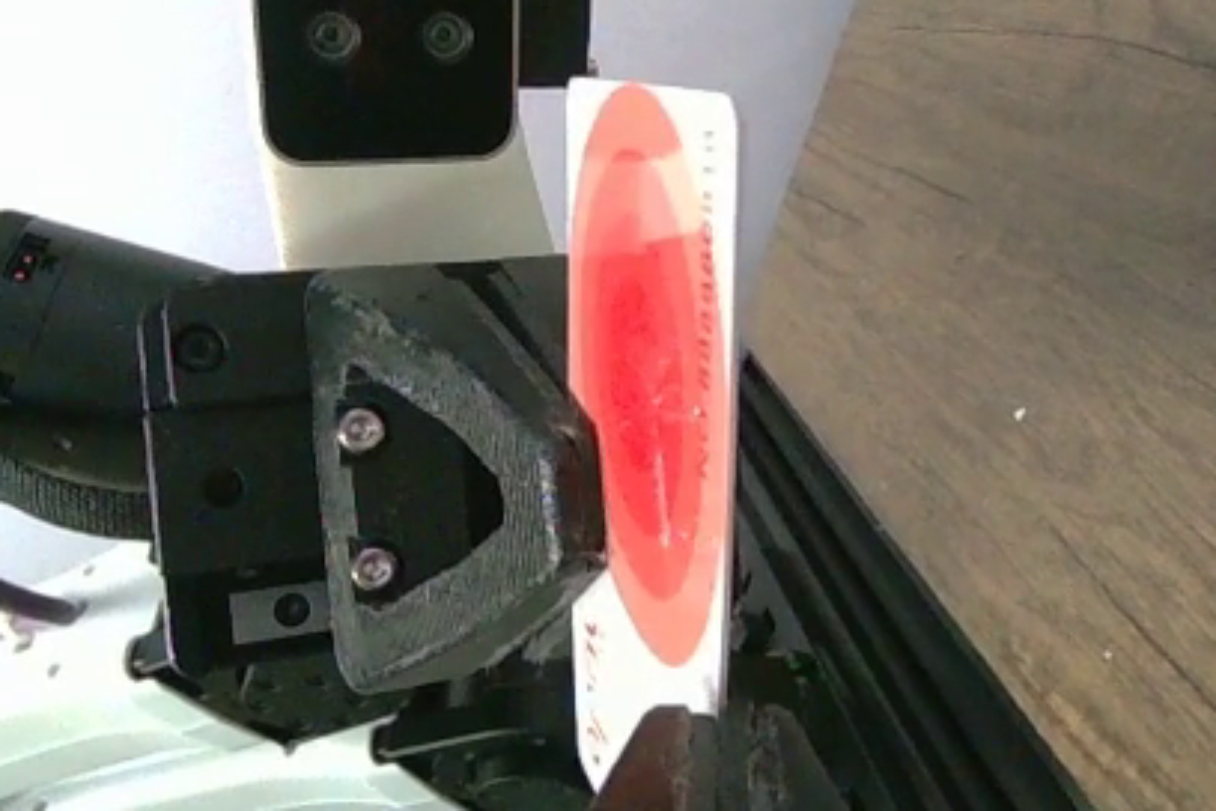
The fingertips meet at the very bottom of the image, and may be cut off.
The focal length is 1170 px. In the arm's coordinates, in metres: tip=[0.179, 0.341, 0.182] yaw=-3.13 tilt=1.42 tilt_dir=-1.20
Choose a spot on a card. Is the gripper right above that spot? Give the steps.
Card: at (651, 150)
Where the gripper would land: (719, 777)
Error right in the picture ≈ 0.021 m (measured parallel to the ground, though from here the point appears left of the landing spot)
Error up in the picture ≈ 0.051 m
Picture right, in the arm's axes = (cos(yaw), sin(yaw)) = (cos(-3.13), sin(-3.13)) = (-1.000, -0.012)
Picture up, in the arm's axes = (-sin(yaw), cos(yaw)) = (0.012, -1.000)
Move = error right * picture right + error up * picture up = 0.021 * (-1.000, -0.012) + 0.051 * (0.012, -1.000) = (-0.020, -0.051) m
New position = tip + move = (0.179, 0.341) + (-0.020, -0.051) = (0.159, 0.290) m
Length of the move = sqrt((-0.020)^2 + (-0.051)^2) = 0.055 m
Lined up (within 0.02 m)? 0.055 >= 0.02, so no
